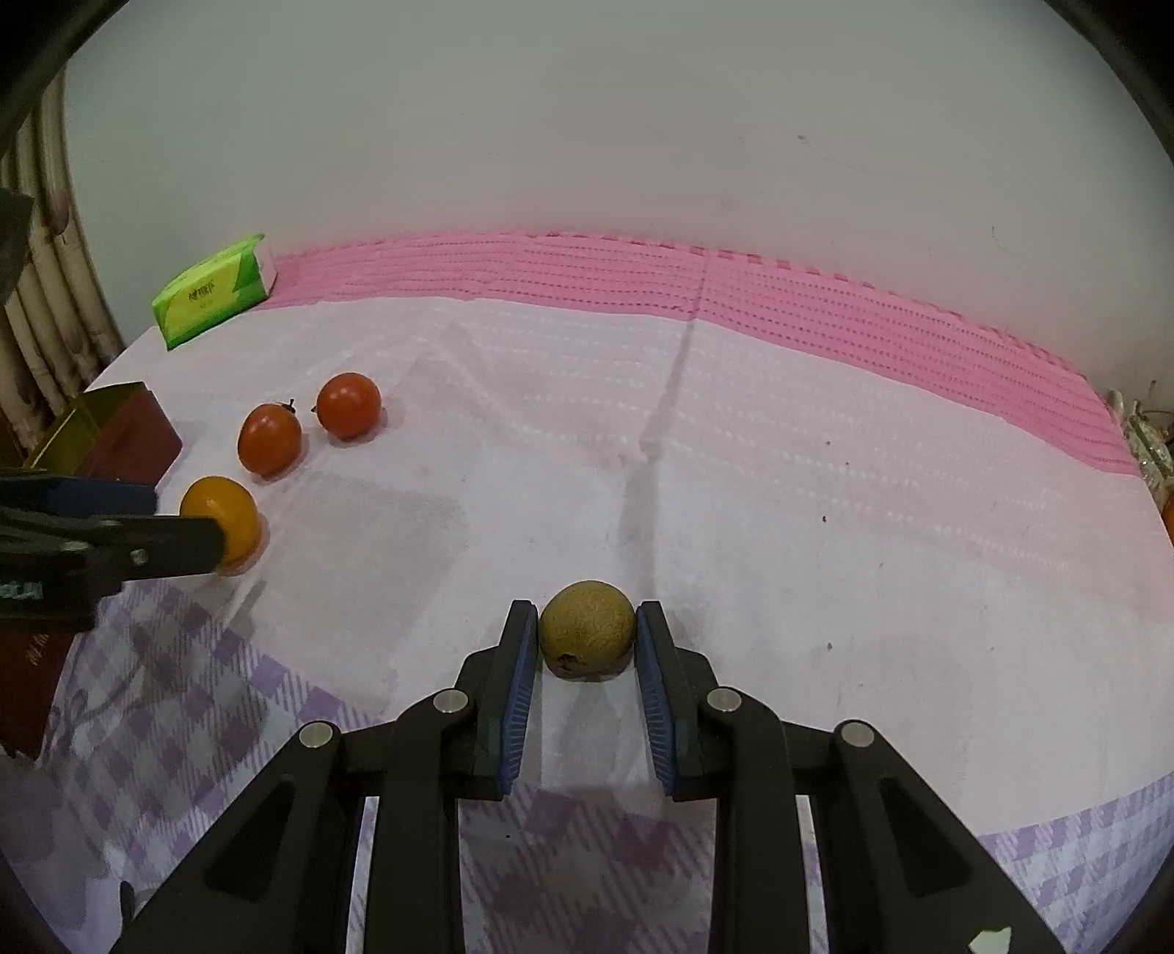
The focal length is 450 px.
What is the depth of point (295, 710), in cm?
11.0
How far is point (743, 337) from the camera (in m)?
0.239
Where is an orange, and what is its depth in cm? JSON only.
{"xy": [218, 498], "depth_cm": 13.1}
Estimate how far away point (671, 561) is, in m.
0.144
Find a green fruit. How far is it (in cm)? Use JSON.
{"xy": [588, 621], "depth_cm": 11.0}
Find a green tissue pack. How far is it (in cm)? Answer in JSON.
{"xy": [234, 279], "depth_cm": 30.6}
